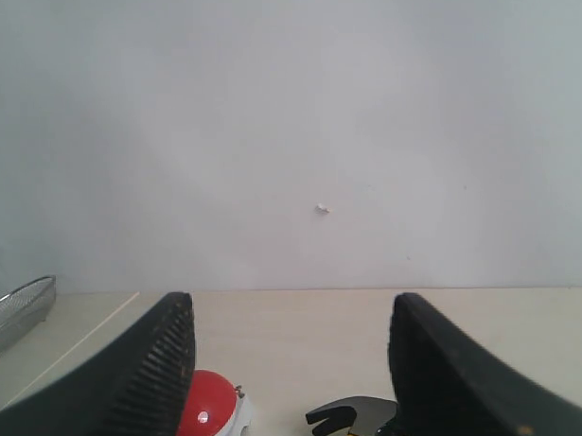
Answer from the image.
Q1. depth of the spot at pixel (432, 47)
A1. 41cm

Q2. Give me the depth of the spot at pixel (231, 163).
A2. 55cm

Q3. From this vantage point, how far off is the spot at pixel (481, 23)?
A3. 39cm

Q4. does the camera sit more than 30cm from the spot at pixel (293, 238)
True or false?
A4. true

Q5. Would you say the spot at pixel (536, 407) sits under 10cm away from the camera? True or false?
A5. true

